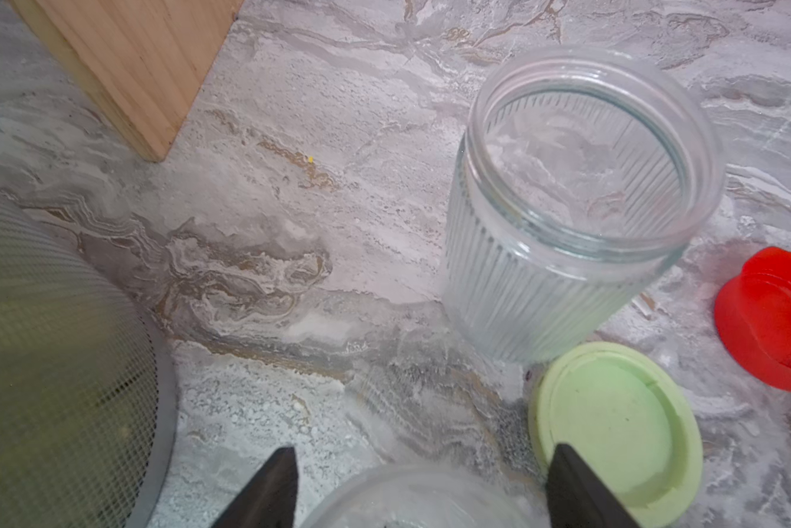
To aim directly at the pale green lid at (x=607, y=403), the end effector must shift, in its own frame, down.
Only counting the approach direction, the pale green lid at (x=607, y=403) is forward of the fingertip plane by 88 millimetres.
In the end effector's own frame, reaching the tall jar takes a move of 37 millimetres right, 45 millimetres up and 44 millimetres forward.
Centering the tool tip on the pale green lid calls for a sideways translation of 97 millimetres right.
